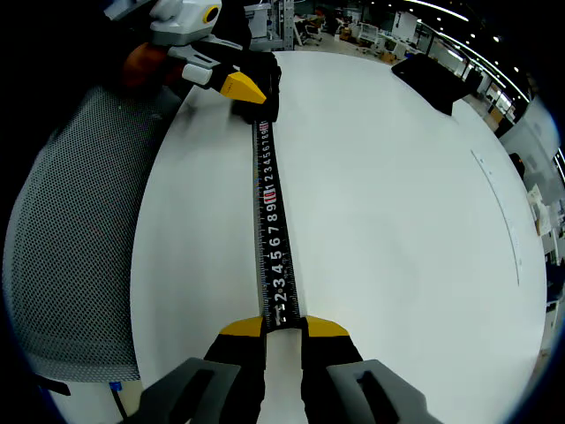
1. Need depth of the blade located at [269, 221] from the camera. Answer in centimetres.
approximately 14.5 centimetres
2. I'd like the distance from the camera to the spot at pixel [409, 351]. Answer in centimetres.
approximately 10.8 centimetres
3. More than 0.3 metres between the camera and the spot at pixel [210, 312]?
no
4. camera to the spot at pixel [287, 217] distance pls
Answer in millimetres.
approximately 156 millimetres
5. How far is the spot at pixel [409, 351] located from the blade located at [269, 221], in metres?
approximately 0.171 metres
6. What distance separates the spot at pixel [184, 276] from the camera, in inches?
approximately 5.4 inches
